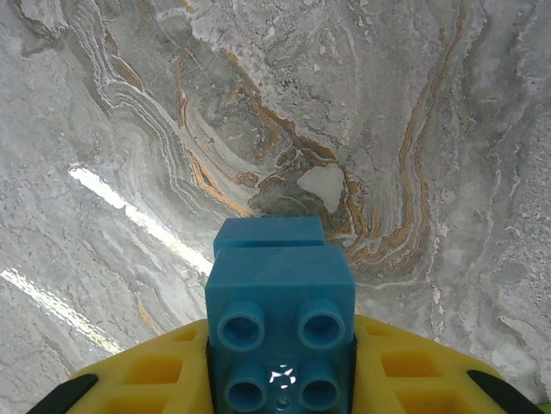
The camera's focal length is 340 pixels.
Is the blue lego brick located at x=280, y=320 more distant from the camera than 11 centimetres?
no
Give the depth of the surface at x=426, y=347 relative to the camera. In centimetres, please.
7.1 centimetres
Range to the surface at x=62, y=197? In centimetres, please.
15.4 centimetres
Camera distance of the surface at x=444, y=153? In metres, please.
0.140 metres
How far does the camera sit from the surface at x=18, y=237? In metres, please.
0.161 metres
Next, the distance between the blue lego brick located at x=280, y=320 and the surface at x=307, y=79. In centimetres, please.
9.8 centimetres
